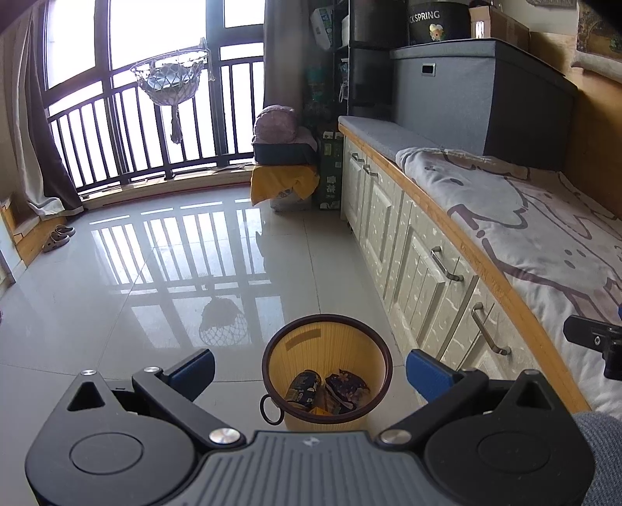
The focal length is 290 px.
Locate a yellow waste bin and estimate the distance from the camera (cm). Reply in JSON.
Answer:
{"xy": [296, 343], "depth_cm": 61.7}

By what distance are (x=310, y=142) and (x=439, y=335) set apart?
3.882 feet

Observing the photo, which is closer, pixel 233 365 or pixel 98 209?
pixel 233 365

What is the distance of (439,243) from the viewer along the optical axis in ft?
1.73

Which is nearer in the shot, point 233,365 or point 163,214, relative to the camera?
point 233,365

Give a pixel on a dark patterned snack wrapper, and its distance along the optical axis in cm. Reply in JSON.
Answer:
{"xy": [347, 387], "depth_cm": 61.6}

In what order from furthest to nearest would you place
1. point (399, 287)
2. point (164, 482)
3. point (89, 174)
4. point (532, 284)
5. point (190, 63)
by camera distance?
point (89, 174)
point (190, 63)
point (399, 287)
point (532, 284)
point (164, 482)

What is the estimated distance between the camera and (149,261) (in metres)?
1.23

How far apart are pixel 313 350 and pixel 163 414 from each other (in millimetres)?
596

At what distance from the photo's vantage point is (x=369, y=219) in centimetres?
100.4

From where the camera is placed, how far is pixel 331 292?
1.05 m

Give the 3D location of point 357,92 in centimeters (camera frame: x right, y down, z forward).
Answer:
(21.3, -86.8, 110.0)

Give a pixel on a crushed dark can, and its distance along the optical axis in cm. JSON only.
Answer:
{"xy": [304, 389], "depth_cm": 63.1}

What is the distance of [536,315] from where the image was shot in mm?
247

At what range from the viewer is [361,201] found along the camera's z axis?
3.500 ft

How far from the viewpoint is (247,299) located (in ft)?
3.38

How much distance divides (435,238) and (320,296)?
1.834 feet

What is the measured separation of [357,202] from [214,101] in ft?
4.28

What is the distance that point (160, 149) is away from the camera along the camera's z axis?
5.652 ft

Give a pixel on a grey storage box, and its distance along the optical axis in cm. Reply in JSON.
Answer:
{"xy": [478, 97], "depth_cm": 53.3}

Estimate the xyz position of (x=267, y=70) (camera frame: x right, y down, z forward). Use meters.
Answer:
(-0.258, -1.294, 1.400)
